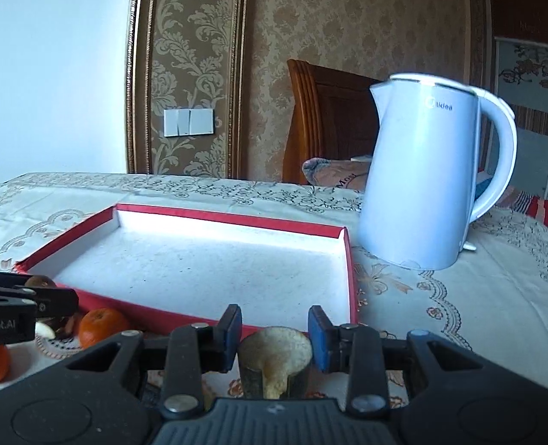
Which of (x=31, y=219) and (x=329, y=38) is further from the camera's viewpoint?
(x=329, y=38)

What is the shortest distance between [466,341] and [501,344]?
0.040 m

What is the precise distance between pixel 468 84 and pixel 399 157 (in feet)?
8.405

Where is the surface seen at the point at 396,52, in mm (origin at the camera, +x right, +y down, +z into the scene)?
(700, -984, 1553)

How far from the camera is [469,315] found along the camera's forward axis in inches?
10.62

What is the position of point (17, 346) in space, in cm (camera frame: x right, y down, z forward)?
(-22.0, 10.3, 19.2)

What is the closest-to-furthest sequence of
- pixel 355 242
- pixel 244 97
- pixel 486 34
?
pixel 355 242, pixel 244 97, pixel 486 34

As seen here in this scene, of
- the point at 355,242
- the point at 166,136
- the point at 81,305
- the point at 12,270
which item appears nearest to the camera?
the point at 81,305

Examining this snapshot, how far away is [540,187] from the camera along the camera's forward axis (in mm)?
2452

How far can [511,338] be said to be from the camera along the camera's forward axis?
232mm

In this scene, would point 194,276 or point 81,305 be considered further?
point 194,276

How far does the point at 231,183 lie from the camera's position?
2.120ft

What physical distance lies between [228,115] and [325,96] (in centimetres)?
43.3

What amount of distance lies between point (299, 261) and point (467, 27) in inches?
110.66

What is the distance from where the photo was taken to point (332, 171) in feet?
3.716

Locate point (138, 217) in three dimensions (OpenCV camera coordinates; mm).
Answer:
(-185, -7, 409)

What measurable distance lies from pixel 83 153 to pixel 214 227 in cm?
76.9

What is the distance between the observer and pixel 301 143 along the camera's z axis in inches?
48.30

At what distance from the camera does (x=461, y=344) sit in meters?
0.234

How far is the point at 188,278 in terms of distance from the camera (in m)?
0.317

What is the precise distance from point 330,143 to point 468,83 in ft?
6.070

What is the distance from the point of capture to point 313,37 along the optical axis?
1.223 metres

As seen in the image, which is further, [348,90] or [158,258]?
[348,90]
